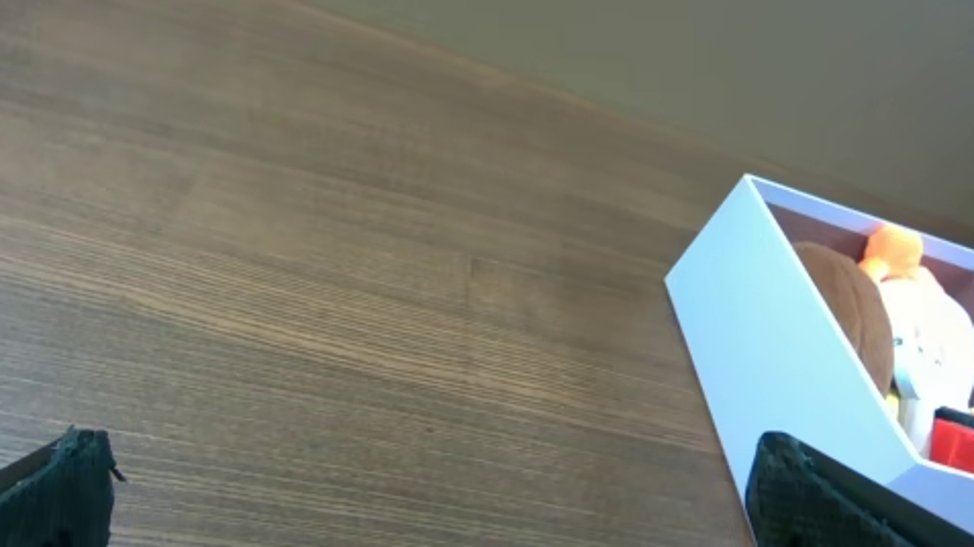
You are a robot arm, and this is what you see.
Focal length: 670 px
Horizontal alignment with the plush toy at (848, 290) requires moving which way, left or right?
right
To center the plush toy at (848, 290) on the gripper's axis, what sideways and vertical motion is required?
right: 20.7 centimeters, down: 10.0 centimeters
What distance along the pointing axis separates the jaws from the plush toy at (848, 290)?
21.1 centimeters
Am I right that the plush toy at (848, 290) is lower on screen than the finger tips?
no
